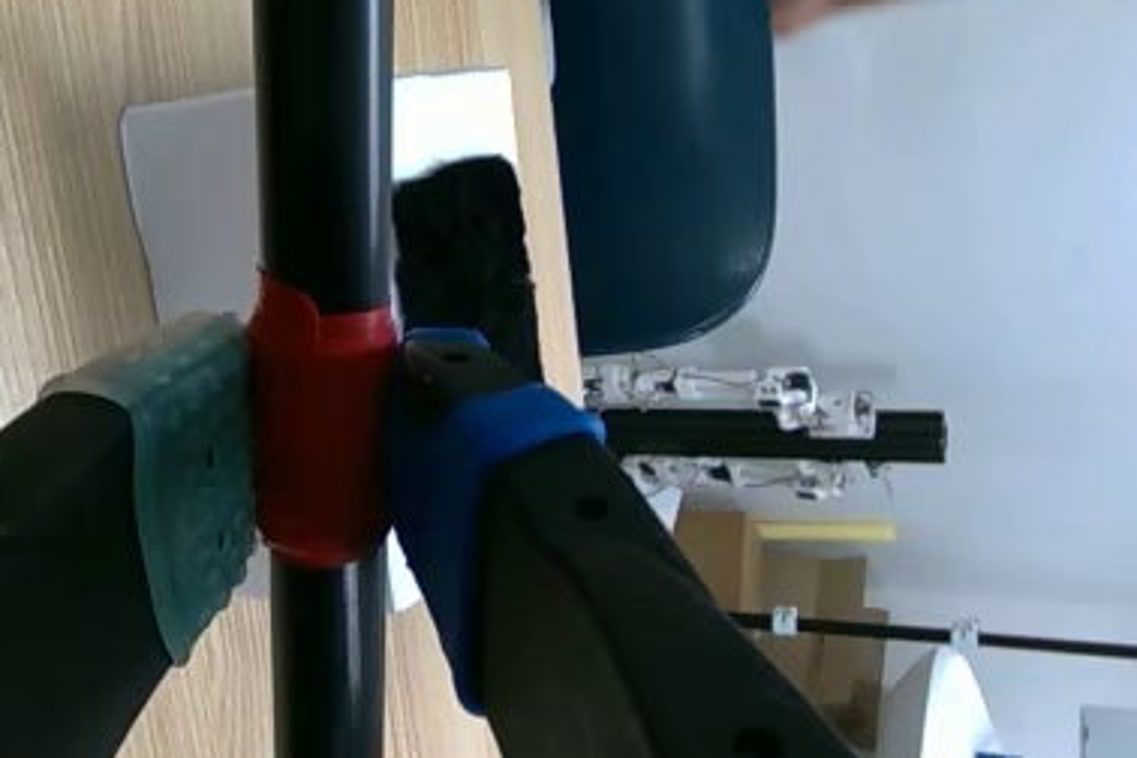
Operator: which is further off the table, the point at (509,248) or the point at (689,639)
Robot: the point at (689,639)
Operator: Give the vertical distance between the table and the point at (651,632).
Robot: 23.9 cm
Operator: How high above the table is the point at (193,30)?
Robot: 0.0 cm
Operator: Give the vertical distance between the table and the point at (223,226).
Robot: 3.3 cm
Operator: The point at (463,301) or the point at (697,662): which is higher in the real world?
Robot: the point at (697,662)
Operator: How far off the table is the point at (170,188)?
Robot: 1.5 cm
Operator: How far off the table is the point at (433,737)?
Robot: 0.0 cm
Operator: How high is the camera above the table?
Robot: 26.5 cm
